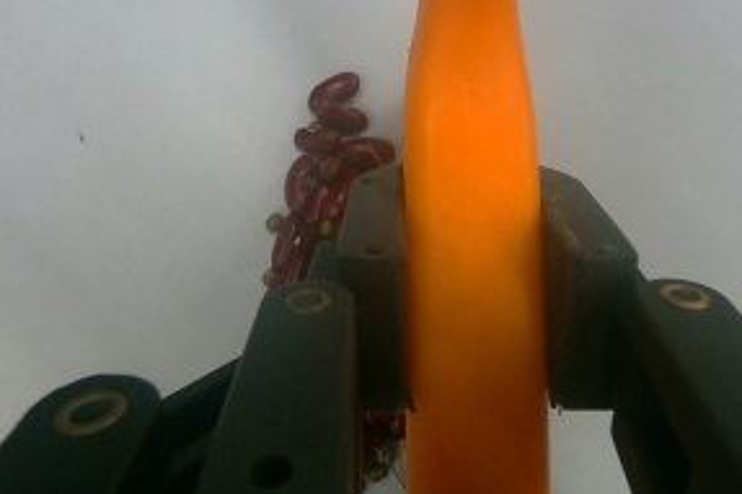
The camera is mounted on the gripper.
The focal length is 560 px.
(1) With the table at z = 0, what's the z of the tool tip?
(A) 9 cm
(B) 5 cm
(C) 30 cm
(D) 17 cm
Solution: (B)
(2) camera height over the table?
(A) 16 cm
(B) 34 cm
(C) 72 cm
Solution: (A)
